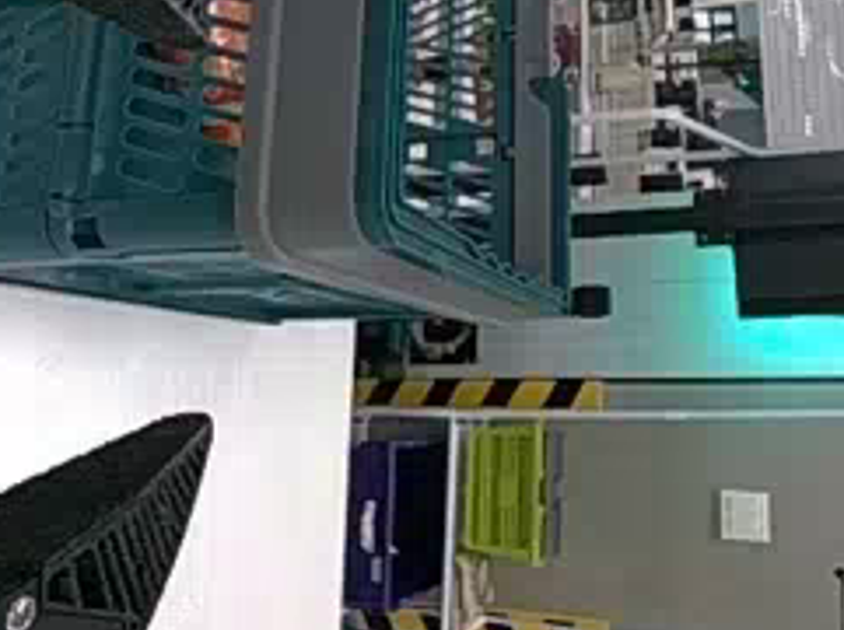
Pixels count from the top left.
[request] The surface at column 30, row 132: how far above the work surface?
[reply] ~75 mm.
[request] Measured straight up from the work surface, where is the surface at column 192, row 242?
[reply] ~170 mm.
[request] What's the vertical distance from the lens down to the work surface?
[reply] ~371 mm.
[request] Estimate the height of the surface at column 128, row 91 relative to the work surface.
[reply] ~124 mm.
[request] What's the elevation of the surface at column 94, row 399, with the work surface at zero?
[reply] ~0 mm.
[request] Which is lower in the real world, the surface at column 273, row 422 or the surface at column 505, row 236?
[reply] The surface at column 273, row 422.
